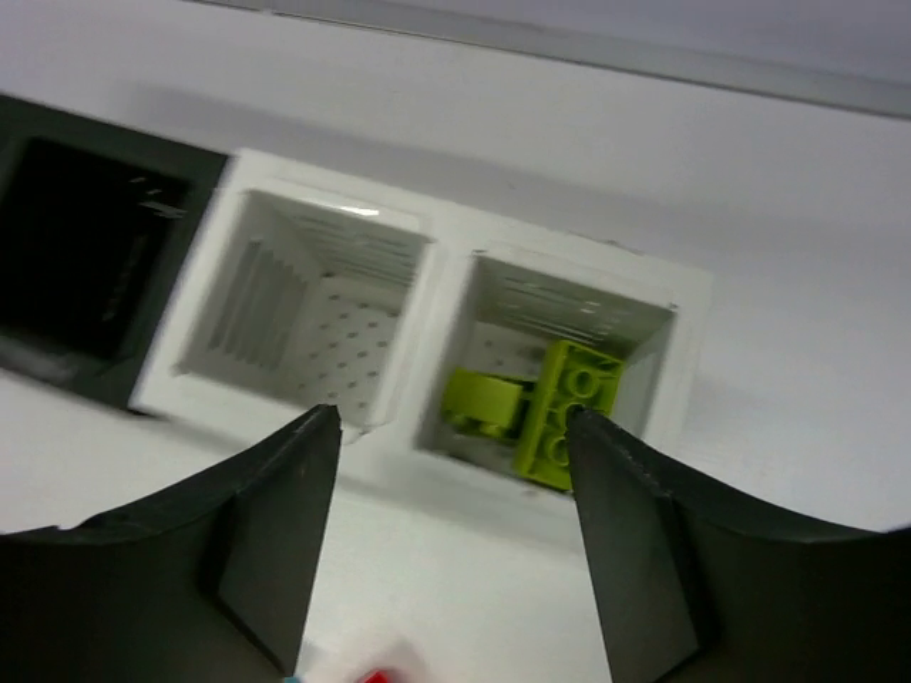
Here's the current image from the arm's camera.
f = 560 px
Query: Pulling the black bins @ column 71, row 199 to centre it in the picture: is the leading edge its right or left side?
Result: Right
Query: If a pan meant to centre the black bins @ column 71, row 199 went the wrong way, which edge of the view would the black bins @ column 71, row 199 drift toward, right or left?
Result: Left
